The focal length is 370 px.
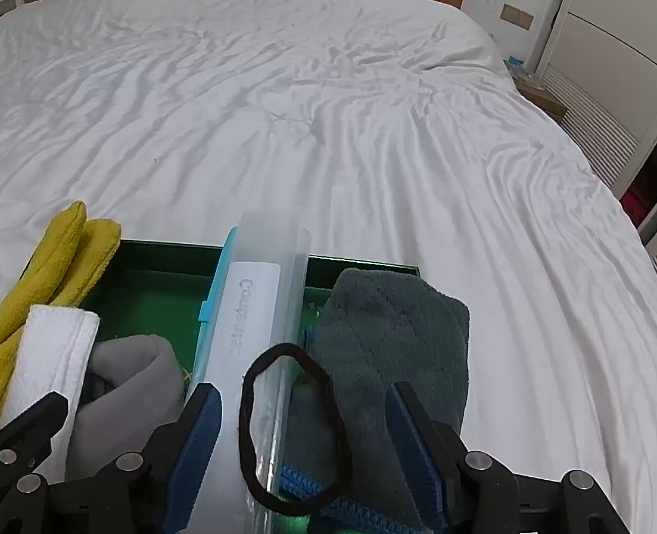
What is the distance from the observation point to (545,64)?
1289 mm

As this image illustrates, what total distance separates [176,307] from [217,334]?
7.8 cm

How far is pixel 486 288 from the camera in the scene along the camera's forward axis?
30.2 centimetres

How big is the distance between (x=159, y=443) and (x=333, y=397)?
11.6 centimetres

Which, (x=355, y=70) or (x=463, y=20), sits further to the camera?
(x=463, y=20)

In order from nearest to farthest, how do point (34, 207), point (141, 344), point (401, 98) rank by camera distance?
point (141, 344)
point (34, 207)
point (401, 98)

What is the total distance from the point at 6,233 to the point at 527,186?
626mm

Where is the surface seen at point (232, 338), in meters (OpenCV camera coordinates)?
(-0.053, 0.039, 0.197)

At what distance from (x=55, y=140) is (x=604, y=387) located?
68.3 centimetres

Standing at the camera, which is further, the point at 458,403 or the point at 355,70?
the point at 355,70

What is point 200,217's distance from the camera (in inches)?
12.13

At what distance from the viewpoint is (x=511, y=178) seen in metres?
0.456

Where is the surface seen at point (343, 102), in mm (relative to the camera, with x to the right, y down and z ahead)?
(26, -249, 518)

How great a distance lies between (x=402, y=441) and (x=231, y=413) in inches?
4.14

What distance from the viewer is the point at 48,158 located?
0.342 meters

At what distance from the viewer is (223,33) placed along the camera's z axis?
752 mm

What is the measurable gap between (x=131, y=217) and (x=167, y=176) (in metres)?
0.066

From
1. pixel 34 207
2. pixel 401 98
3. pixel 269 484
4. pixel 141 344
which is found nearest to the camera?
pixel 269 484

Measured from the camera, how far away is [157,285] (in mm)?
265

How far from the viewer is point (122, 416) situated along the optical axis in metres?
0.166

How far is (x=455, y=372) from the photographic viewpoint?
17.8cm

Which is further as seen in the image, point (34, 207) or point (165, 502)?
point (34, 207)

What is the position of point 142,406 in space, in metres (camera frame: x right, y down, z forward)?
(-0.103, 0.077, 0.176)
